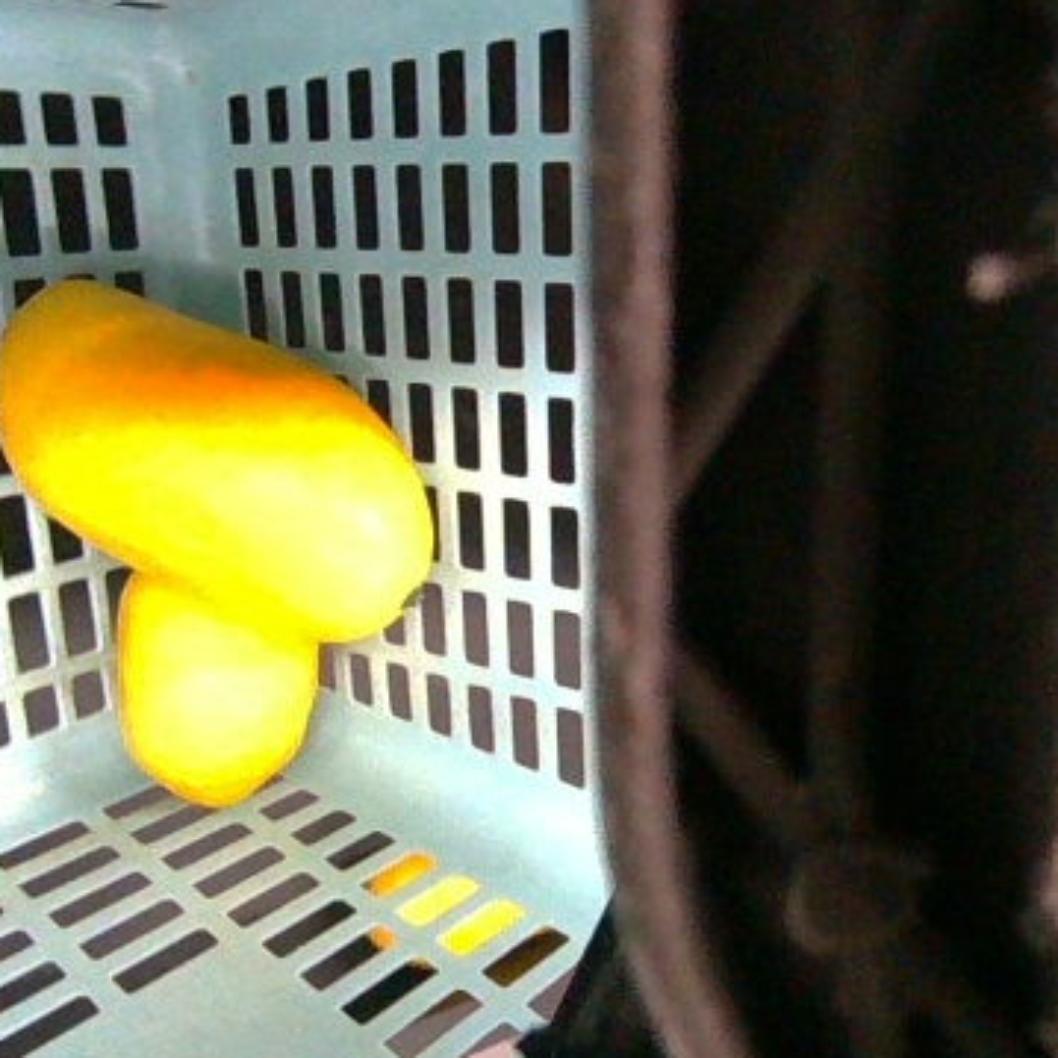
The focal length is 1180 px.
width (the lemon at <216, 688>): 5.1 cm
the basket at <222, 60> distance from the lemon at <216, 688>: 16.0 cm
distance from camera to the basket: 29.7 cm
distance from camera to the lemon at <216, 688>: 30.0 cm
